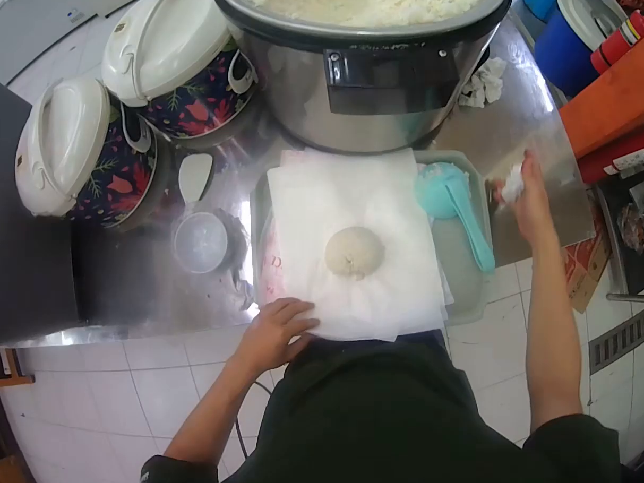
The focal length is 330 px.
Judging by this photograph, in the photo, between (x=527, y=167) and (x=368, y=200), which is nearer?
(x=527, y=167)

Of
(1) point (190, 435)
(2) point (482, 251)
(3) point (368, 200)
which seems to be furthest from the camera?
(3) point (368, 200)

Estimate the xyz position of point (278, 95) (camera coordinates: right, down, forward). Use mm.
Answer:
(-69, -223, 463)

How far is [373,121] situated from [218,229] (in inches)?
11.83

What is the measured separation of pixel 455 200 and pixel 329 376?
1.061 ft

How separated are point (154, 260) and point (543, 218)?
66.6 centimetres

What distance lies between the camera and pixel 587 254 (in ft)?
4.133

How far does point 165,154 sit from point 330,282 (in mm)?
436

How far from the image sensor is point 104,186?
444mm

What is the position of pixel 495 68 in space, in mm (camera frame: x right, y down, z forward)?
(338, -345, 514)

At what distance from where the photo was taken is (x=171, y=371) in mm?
1368

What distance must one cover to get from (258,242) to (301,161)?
0.154m

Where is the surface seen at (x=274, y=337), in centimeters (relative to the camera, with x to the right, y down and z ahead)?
(-6.9, 13.5, 44.6)

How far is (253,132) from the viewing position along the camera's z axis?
682 millimetres

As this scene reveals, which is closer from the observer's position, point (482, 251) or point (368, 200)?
point (482, 251)

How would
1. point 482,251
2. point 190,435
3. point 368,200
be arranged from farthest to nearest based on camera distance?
point 368,200, point 482,251, point 190,435

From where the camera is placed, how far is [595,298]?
1.233 m

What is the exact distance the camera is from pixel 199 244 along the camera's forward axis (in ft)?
1.777

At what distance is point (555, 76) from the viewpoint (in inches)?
46.67

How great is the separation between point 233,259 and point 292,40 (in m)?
0.384

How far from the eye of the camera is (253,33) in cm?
27.7

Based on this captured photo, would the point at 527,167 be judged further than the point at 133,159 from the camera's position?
No

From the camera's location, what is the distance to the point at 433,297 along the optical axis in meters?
0.501
